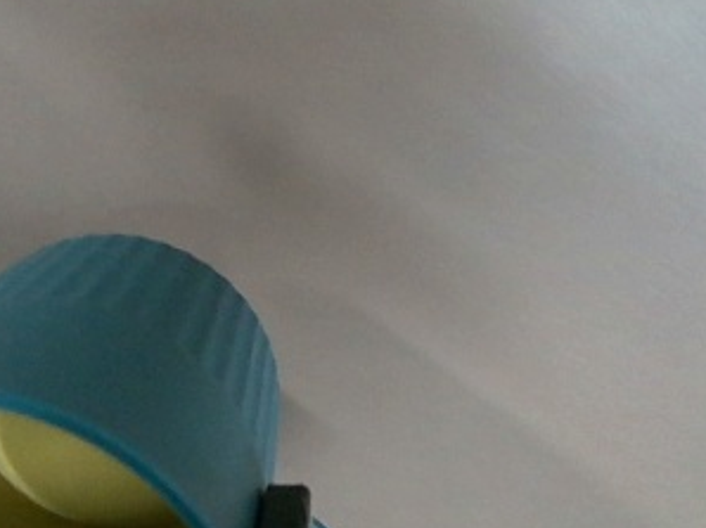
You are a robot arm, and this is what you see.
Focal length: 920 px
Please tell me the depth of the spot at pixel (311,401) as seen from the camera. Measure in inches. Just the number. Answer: 10.5
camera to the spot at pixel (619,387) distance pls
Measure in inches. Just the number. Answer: 10.0
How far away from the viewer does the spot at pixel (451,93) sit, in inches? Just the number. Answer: 9.3
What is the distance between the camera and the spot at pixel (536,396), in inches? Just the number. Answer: 10.2
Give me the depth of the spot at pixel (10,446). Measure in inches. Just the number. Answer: 8.5
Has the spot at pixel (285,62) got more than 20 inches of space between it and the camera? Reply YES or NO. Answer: NO.
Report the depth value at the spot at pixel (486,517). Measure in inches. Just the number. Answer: 10.7
